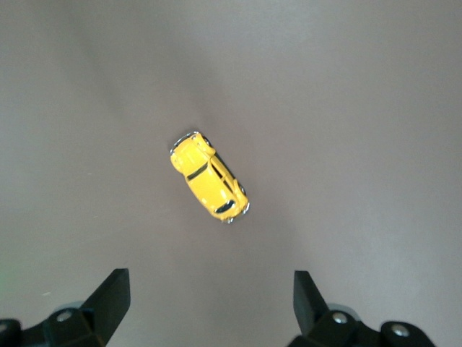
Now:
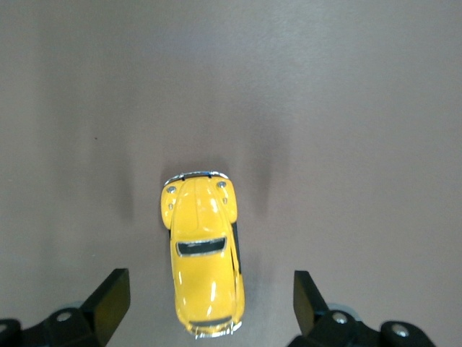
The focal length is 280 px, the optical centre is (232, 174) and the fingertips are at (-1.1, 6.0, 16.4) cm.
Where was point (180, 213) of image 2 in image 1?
[182, 162]
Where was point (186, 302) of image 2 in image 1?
[206, 201]
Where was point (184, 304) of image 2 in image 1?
[205, 203]
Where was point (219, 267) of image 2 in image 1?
[209, 176]
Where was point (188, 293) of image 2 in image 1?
[203, 196]
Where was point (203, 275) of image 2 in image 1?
[205, 184]
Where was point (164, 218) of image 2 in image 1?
[176, 168]
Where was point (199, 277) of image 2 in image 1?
[204, 186]
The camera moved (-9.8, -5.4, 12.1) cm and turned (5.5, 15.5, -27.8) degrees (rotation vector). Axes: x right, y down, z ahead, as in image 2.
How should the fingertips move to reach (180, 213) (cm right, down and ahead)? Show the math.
Match in image 1: (182, 162)
Lens distortion: small
Without the rotation = (182, 162) rotated by (-5.5, -15.5, 27.8) degrees = (107, 145)
Parallax in x = 107 − 180 = -73 px
Pixels from centre = 107 − 232 = -125 px
Depth = (focal length × move right − pixels from centre × move ahead) ÷ parallax = (280 × (-9.8) − (-125) × 12.1) ÷ (-73) = (-2744 − (-1512.5)) ÷ (-73) = -1231.5 ÷ (-73) = 16.9 cm
Right of the camera = (x − centre x) × depth ÷ focal length = (180 − 232) × 16.9 ÷ 280 = -3.1 cm
Down from the camera = (y − centre y) × depth ÷ focal length = (213 − 174) × 16.9 ÷ 280 = 2.4 cm
From the fingertips = (right, down, depth) − fingertips = (-3.1, 2.4, 16.9) − (-1.1, 6.0, 16.4) = (-2.0, -3.6, 0.5) cm
If I closed now, would that point be between the fingertips? no
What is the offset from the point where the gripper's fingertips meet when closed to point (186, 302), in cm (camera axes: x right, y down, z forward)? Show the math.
Match in image 1: (206, 201)
Lens distortion: small
Without the rotation = (206, 201) rotated by (-5.5, -15.5, 27.8) degrees = (110, 195)
Parallax in y = 195 − 302 = -107 px
Pixels from centre = 195 − 174 = 21 px
Depth = (focal length × move down − pixels from centre × move ahead) ÷ parallax = (280 × (-5.4) − 21 × 12.1) ÷ (-107) = (-1512 − 254.1) ÷ (-107) = -1766.1 ÷ (-107) = 16.5 cm
Right of the camera = (x − centre x) × depth ÷ focal length = (186 − 232) × 16.5 ÷ 280 = -2.7 cm
Down from the camera = (y − centre y) × depth ÷ focal length = (302 − 174) × 16.5 ÷ 280 = 7.5 cm
From the fingertips = (right, down, depth) − fingertips = (-2.7, 7.5, 16.5) − (-1.1, 6.0, 16.4) = (-1.6, 1.5, 0.1) cm
If I closed now, would that point be between the fingertips? maybe
